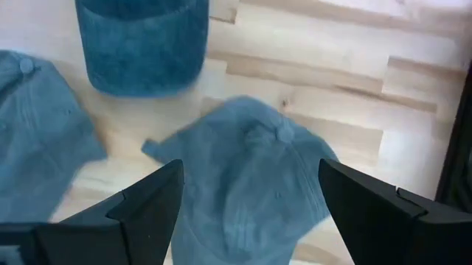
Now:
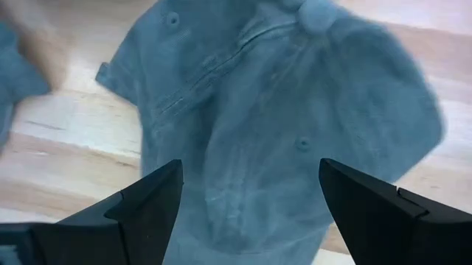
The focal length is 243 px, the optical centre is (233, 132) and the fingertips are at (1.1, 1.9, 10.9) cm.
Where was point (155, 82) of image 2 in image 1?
[196, 163]
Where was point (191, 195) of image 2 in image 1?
[214, 227]
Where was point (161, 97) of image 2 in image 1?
[199, 171]
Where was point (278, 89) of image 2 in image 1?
[265, 167]
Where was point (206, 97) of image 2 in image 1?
[224, 169]
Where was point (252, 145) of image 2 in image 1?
[251, 197]
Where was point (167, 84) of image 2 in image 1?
[204, 164]
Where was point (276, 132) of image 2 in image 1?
[264, 190]
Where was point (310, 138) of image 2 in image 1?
[283, 193]
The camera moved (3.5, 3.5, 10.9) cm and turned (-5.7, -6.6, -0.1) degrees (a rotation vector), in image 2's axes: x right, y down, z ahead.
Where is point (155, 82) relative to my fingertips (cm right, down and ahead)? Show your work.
Match in image 1: (196, 163)
Lens distortion: small
With the camera's turn undone = (196, 163) rotated by (5.7, 6.6, 0.1) degrees = (224, 138)
Parallax in x = 224 - 155 = 69 px
Pixels from centre = 224 - 233 = -9 px
Depth = (focal length * move right - pixels from centre * move ahead) / parallax = (243 * 3.5 - (-9) * 10.9) / 69 = (850.5 - (-98.1)) / 69 = 948.6 / 69 = 13.7 cm
Right of the camera = (x - centre x) * depth / focal length = (155 - 233) * 13.7 / 243 = -4.4 cm
Down from the camera = (y - centre y) * depth / focal length = (82 - 132) * 13.7 / 243 = -2.8 cm
From the fingertips = (right, down, depth) - fingertips = (-4.4, -2.8, 13.7) - (1.1, 1.9, 10.9) = (-5.5, -4.7, 2.8) cm
If I closed now, would that point be between the fingertips? no
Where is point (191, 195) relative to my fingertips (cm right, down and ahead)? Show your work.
Match in image 1: (214, 227)
Lens distortion: small
With the camera's turn undone = (214, 227) rotated by (5.7, 6.6, 0.1) degrees = (242, 200)
Parallax in x = 242 - 191 = 51 px
Pixels from centre = 242 - 233 = 9 px
Depth = (focal length * move right - pixels from centre * move ahead) / parallax = (243 * 3.5 - 9 * 10.9) / 51 = (850.5 - 98.1) / 51 = 752.4 / 51 = 14.8 cm
Right of the camera = (x - centre x) * depth / focal length = (191 - 233) * 14.8 / 243 = -2.6 cm
Down from the camera = (y - centre y) * depth / focal length = (195 - 132) * 14.8 / 243 = 3.8 cm
From the fingertips = (right, down, depth) - fingertips = (-2.6, 3.8, 14.8) - (1.1, 1.9, 10.9) = (-3.7, 1.9, 3.9) cm
If I closed now, would that point be between the fingertips? no
